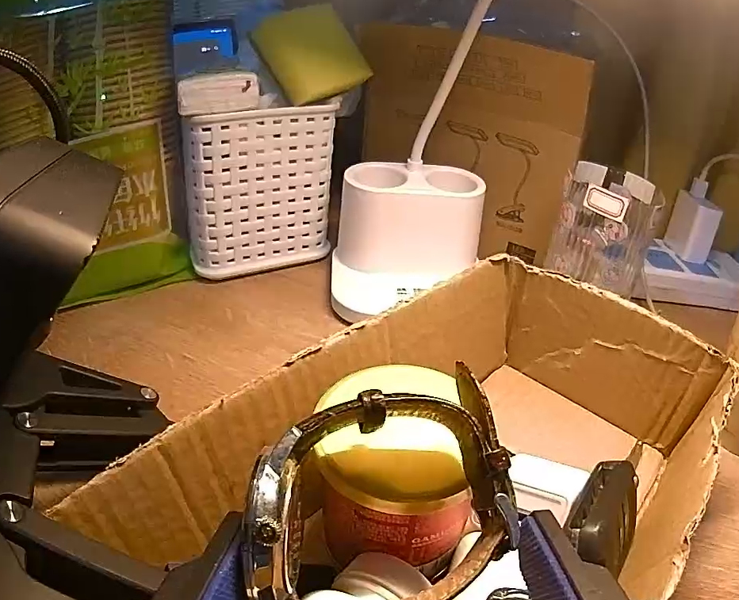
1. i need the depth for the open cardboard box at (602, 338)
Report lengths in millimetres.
216 millimetres from the camera.
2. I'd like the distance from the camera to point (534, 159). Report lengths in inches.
Roughly 11.9 inches from the viewpoint.
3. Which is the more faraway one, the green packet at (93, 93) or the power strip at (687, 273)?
Farther: the power strip
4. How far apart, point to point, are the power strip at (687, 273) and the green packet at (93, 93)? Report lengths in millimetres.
436 millimetres
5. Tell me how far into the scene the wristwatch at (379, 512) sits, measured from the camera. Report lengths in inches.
It's 5.0 inches away.
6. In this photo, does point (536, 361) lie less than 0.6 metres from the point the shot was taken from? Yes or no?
yes
